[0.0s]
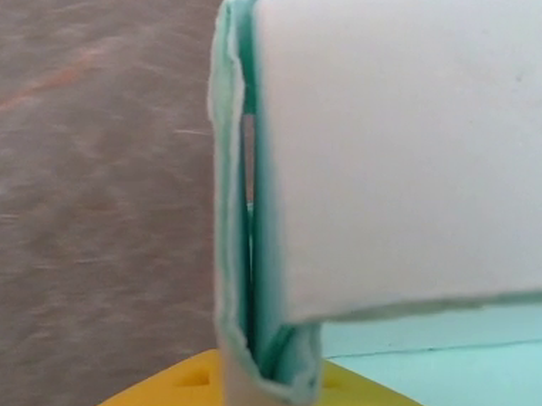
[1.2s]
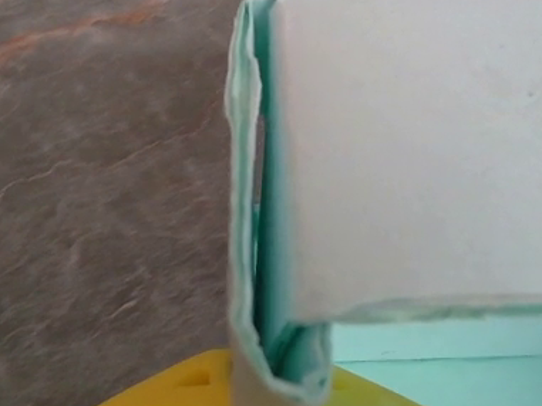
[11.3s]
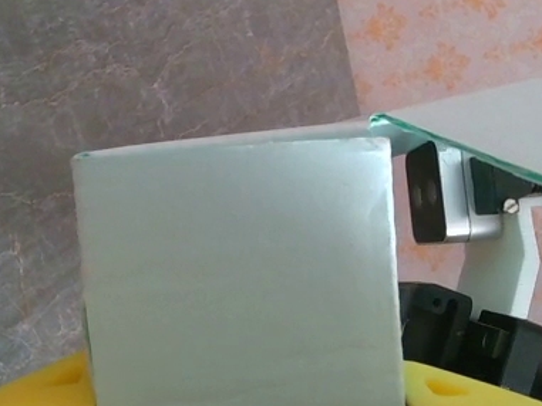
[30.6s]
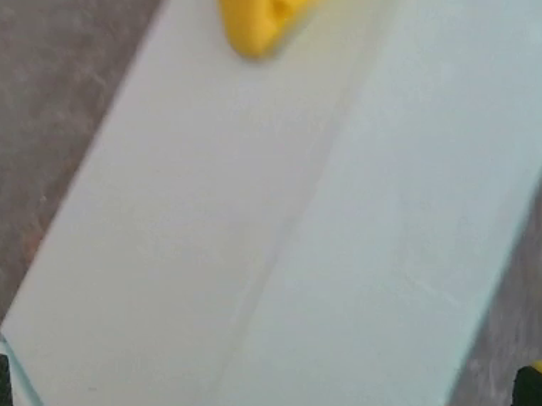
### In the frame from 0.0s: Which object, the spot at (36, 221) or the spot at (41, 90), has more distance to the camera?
Of the spot at (36, 221) and the spot at (41, 90), the one with the larger depth is the spot at (41, 90).

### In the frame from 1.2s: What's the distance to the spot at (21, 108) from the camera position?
The z-distance from the camera to the spot at (21, 108) is 16.4 cm.

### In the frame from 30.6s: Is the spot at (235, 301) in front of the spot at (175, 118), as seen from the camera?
Yes

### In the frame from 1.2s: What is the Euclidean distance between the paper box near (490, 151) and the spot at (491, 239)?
Going straight from the paper box near (490, 151) to the spot at (491, 239) covers 0.8 cm.

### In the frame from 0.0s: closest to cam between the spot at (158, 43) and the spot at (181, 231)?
Between the spot at (158, 43) and the spot at (181, 231), the one closer to the camera is the spot at (181, 231).

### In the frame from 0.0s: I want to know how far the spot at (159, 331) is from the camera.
The camera sees the spot at (159, 331) at a depth of 14.9 cm.

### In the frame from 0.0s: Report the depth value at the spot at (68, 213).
From the lens, the spot at (68, 213) is about 17.2 cm away.

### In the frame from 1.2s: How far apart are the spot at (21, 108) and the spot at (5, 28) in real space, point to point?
The estimated distance from the spot at (5, 28) to the spot at (21, 108) is 3.2 cm.

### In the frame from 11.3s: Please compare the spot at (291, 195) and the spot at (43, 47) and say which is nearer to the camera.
Of the two, the spot at (291, 195) and the spot at (43, 47), the one nearest the camera is the spot at (291, 195).

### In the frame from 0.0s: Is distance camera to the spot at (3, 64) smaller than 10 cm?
No

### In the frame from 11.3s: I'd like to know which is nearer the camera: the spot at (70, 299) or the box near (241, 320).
Between the spot at (70, 299) and the box near (241, 320), the one that comes first in depth is the box near (241, 320).

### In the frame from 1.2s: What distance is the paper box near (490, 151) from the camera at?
The paper box near (490, 151) lies at roughly 4.7 cm from the camera.

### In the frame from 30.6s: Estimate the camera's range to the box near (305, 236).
The box near (305, 236) lies at roughly 10.8 cm from the camera.

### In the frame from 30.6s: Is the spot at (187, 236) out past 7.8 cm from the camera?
Yes

